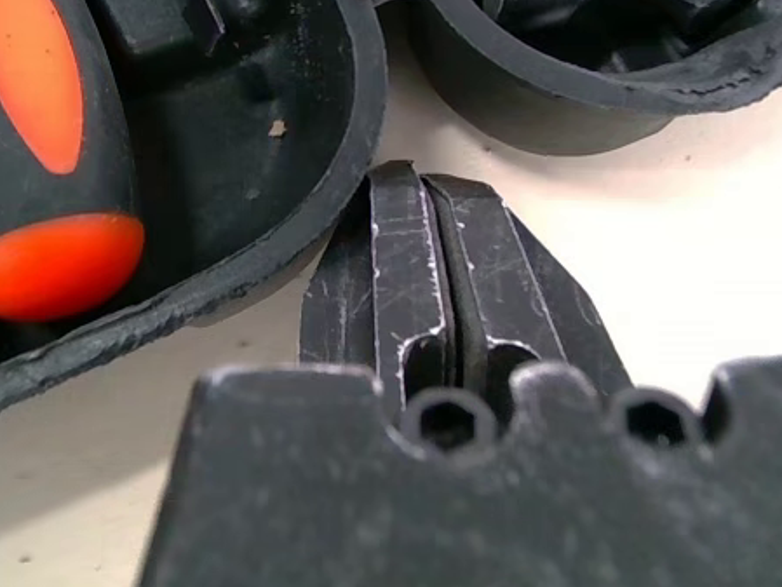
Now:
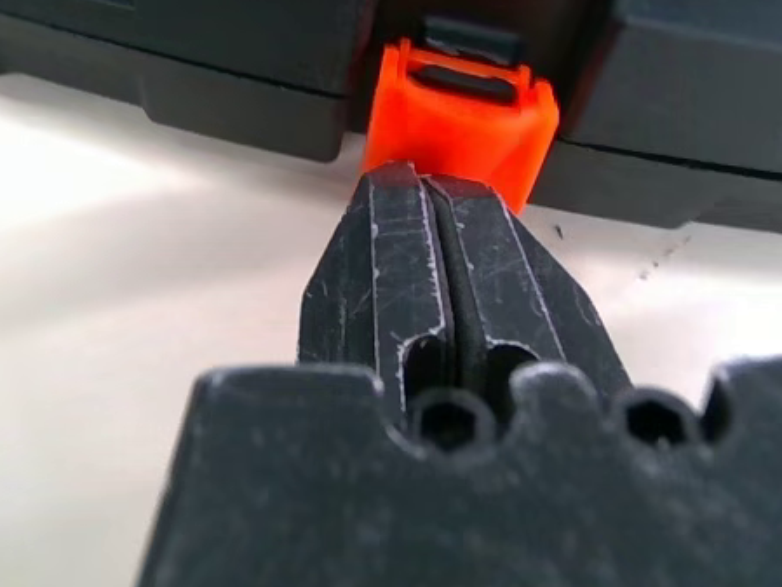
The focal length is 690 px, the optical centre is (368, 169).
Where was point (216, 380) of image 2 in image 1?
on the gripper
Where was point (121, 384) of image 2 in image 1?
out of view
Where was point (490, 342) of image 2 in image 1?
on the gripper
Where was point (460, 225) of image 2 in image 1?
on the gripper
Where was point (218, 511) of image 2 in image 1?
on the gripper
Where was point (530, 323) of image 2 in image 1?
on the gripper
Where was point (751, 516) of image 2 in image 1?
on the gripper
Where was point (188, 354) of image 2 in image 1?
out of view
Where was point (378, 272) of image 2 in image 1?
on the gripper
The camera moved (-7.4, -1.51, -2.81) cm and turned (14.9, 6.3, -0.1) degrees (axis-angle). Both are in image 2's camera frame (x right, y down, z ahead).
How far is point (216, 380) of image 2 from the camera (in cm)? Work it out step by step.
In image 1: it moves with the camera, so can't triangulate
Depth by eye ≈ 5.3 cm
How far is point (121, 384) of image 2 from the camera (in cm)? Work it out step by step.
In image 1: out of view, so can't triangulate
Depth by eye ≈ 11.7 cm
